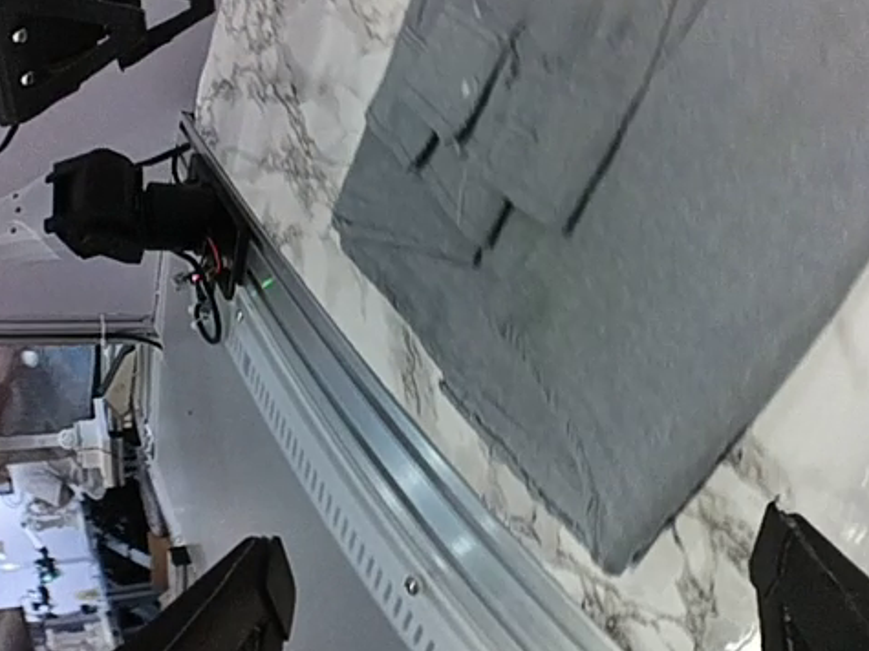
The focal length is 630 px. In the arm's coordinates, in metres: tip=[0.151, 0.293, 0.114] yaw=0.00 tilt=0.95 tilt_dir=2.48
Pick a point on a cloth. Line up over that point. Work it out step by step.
Cloth: pixel (743, 132)
Going straight down, the gripper lands at: (775, 449)
Offset right in the picture ~ -0.003 m
Offset up in the picture ~ 0.089 m
Picture right, in the arm's axes = (cos(yaw), sin(yaw)) = (cos(0.00), sin(0.00)) = (1.000, 0.000)
Picture up, in the arm's axes = (-sin(yaw), cos(yaw)) = (0.000, 1.000)
Move = offset right * picture right + offset up * picture up = -0.003 * (1.000, 0.000) + 0.089 * (0.000, 1.000) = (-0.003, 0.089) m
Goal = tip + move = (0.151, 0.293) + (-0.003, 0.089) = (0.148, 0.382) m
Length of the move = sqrt((-0.003)**2 + 0.089**2) = 0.089 m
Lined up already (within 0.02 m)? 0.089 >= 0.02, so no
